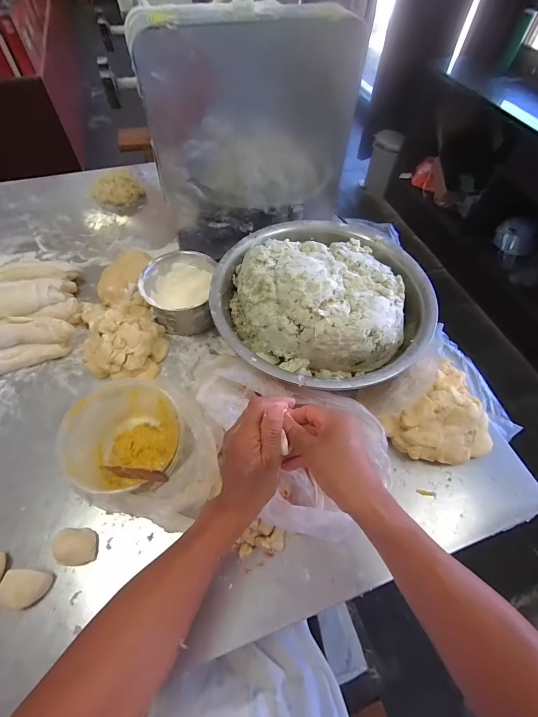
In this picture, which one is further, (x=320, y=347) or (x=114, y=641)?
(x=320, y=347)

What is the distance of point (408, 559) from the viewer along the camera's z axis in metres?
0.295

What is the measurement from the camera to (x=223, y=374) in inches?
19.12

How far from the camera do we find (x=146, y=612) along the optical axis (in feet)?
0.973

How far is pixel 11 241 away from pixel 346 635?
60.37 inches

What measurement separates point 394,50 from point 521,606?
301.6 cm

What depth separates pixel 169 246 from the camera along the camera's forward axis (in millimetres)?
808

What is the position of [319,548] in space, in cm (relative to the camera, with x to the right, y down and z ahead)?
(7.1, 26.9, 46.0)

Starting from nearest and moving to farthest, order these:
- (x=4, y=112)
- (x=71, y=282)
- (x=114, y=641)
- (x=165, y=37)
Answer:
(x=114, y=641)
(x=165, y=37)
(x=71, y=282)
(x=4, y=112)

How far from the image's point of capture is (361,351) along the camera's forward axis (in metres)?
0.528

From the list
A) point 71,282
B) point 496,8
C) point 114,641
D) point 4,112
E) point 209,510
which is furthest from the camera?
point 496,8

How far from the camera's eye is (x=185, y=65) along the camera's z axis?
467mm

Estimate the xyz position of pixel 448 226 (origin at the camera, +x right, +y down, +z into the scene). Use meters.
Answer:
(1.268, -0.934, 2.287)

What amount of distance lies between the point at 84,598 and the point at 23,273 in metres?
0.599

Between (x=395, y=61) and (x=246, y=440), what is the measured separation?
2786 millimetres

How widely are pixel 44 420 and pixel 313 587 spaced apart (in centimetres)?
50.3

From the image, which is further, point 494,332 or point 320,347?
point 494,332

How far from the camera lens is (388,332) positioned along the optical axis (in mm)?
524

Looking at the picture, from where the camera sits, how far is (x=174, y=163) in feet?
1.868

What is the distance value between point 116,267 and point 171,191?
0.631 ft

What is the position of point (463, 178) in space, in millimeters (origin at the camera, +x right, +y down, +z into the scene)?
(1280, -1184, 2134)

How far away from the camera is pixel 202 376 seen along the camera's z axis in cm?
49.5

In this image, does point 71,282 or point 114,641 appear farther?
point 71,282
